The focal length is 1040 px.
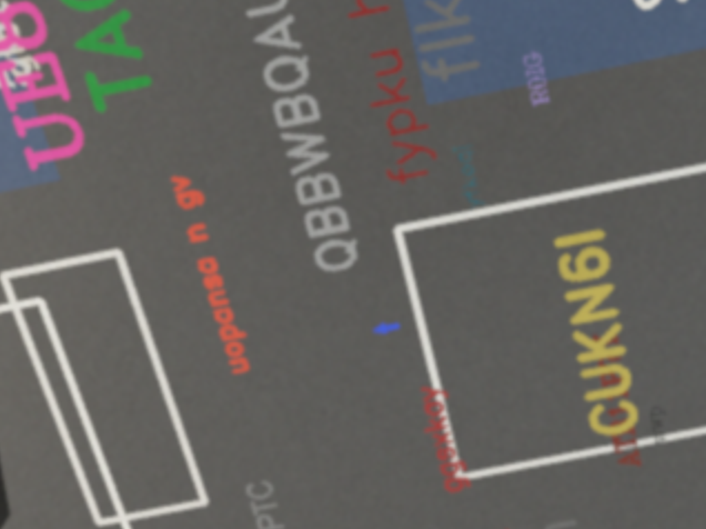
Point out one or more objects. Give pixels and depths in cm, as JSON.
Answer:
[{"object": "book", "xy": [509, 183], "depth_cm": 17.1}]

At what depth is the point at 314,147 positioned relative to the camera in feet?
0.565

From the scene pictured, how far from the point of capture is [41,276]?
0.186 metres

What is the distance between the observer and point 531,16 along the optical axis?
0.160 meters

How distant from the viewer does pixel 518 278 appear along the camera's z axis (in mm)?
178

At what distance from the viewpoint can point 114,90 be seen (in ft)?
0.563

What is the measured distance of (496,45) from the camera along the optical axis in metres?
0.162

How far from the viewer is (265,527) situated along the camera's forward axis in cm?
20.3

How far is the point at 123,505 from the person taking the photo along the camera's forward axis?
0.667 ft
